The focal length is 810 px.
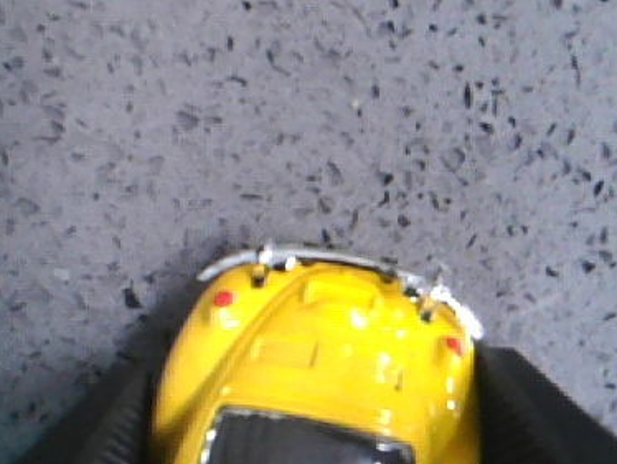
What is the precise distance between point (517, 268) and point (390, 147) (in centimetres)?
2.8

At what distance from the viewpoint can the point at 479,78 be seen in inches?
4.97

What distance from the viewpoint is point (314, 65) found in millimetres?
129

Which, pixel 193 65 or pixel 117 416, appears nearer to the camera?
pixel 117 416

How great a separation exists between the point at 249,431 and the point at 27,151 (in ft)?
0.225

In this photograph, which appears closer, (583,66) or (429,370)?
(429,370)

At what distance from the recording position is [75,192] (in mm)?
137

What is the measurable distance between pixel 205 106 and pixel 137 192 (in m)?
0.018

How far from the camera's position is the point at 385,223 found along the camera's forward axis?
13.1cm

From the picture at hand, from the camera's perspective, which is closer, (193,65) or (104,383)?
(104,383)

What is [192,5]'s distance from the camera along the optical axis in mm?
130

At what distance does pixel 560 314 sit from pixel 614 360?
0.011 m

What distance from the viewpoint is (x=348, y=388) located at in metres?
0.098

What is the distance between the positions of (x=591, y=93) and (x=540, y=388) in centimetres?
5.1

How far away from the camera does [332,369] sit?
9.9cm

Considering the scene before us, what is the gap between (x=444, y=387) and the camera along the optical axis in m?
0.103

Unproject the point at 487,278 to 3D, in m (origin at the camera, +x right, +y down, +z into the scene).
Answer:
(0.029, 0.007, 0.131)

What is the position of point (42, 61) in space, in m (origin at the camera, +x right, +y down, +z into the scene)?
(-0.044, -0.028, 0.135)

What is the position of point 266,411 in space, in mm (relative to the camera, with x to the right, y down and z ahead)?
(-5, 21, 96)

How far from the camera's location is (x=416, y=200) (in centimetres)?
13.0

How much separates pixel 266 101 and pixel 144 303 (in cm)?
4.0
